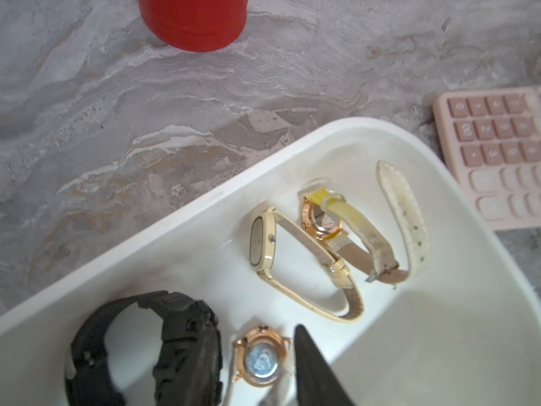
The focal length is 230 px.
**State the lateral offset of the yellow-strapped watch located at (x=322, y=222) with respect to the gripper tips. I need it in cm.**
4.7 cm to the right

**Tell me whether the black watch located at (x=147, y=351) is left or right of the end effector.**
Left

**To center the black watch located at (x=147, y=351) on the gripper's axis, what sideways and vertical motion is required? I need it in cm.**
6.2 cm to the left, 4.0 cm down

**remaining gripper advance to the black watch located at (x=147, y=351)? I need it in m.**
About 0.020 m

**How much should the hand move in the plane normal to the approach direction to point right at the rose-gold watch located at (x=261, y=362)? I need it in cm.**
0.4 cm to the right, 5.1 cm down

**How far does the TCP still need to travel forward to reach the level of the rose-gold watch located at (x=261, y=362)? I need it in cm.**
About 2.1 cm

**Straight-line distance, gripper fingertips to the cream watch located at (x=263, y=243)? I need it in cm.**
About 4.5 cm

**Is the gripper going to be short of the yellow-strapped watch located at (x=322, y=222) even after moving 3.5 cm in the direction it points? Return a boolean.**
True

